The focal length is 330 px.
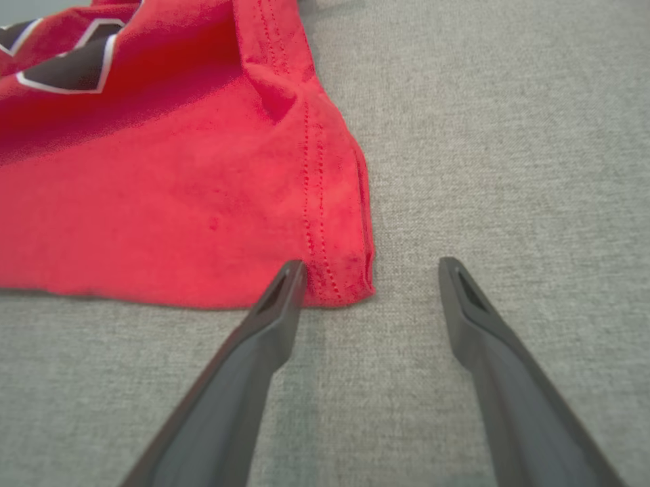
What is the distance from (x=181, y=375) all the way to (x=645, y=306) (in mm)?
142

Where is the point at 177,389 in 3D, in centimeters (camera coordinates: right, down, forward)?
(-4.7, 4.7, 11.1)

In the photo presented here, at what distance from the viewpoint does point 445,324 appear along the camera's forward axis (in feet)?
0.297

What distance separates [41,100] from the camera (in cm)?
16.2

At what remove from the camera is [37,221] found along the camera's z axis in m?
0.158

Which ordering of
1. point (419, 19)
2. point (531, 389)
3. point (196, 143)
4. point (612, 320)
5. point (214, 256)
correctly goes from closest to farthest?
point (531, 389), point (612, 320), point (214, 256), point (196, 143), point (419, 19)

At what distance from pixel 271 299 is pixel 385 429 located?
0.156 ft

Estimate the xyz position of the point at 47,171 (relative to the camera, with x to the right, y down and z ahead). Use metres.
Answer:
(-0.134, -0.035, 0.171)

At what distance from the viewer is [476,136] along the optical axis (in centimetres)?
12.8

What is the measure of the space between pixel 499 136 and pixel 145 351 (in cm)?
15.2

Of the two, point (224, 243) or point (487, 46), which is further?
point (487, 46)

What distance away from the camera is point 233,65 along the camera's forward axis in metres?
0.174

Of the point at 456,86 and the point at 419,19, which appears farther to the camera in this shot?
the point at 419,19

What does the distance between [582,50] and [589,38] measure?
11 millimetres

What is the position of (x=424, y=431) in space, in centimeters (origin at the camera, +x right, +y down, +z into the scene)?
(2.7, 5.1, 8.7)

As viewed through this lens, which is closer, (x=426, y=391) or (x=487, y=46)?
(x=426, y=391)

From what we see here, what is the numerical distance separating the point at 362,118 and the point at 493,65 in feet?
0.219

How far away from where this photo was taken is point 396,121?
14.2 cm

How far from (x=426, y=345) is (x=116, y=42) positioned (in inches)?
7.23

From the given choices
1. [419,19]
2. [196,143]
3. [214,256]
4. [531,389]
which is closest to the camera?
[531,389]

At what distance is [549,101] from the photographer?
0.418 feet

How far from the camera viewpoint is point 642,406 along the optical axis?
0.246ft

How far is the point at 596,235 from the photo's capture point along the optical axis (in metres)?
0.097
